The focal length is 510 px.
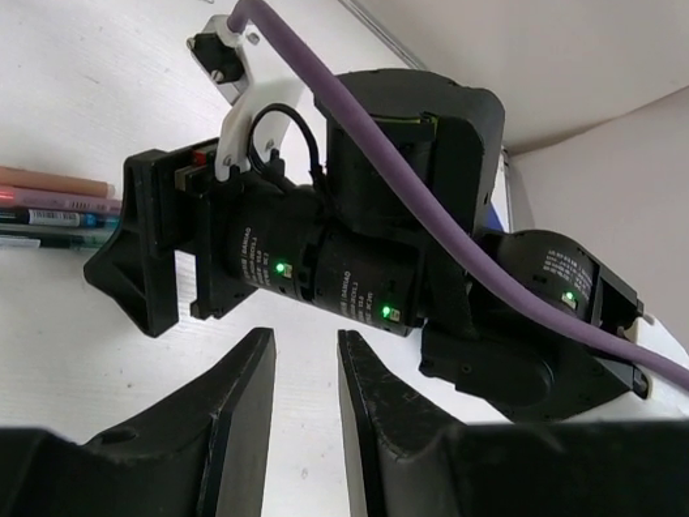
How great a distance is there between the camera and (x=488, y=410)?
0.697 m

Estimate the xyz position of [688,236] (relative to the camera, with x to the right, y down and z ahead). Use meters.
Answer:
(0.518, -0.032, 0.785)

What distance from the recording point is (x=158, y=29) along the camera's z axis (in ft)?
1.350

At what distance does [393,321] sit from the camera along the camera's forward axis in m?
0.226

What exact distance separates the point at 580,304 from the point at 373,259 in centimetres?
8.7

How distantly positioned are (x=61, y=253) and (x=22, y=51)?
13.4 centimetres

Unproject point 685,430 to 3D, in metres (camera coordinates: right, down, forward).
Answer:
(0.023, 0.012, 0.034)

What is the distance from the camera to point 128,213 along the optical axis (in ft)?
0.816

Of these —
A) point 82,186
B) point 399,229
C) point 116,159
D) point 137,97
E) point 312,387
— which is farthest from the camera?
point 312,387

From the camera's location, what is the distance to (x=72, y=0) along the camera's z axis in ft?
1.179

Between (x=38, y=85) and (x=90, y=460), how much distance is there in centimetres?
36.2

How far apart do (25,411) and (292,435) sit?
21.3cm

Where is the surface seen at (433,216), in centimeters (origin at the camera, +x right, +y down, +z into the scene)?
(2.8, -1.3, 16.2)

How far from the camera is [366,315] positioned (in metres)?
0.233

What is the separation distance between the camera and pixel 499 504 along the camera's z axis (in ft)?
0.100

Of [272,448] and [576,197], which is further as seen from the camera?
[576,197]

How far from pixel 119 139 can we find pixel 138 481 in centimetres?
36.6

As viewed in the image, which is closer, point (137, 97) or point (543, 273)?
point (543, 273)

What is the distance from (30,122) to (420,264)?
0.879ft

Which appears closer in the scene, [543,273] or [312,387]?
[543,273]

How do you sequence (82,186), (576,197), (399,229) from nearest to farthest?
(399,229), (82,186), (576,197)

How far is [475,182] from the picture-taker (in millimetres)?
189

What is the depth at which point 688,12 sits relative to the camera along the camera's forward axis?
69.4 centimetres
